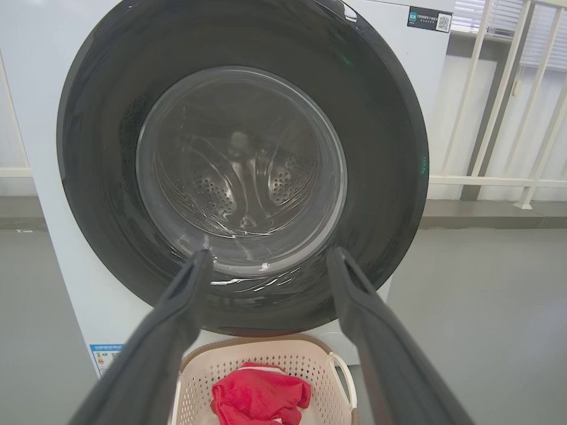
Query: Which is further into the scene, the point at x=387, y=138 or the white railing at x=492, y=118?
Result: The white railing at x=492, y=118 sits farther back.
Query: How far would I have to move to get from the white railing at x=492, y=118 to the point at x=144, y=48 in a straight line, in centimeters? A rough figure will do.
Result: ~163 centimeters
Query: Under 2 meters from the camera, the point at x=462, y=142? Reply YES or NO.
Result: YES
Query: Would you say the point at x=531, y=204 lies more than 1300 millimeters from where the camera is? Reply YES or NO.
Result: YES
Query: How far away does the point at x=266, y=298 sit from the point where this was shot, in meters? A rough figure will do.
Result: That's 0.47 meters.
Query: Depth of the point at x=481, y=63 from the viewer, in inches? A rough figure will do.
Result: That's 52 inches.
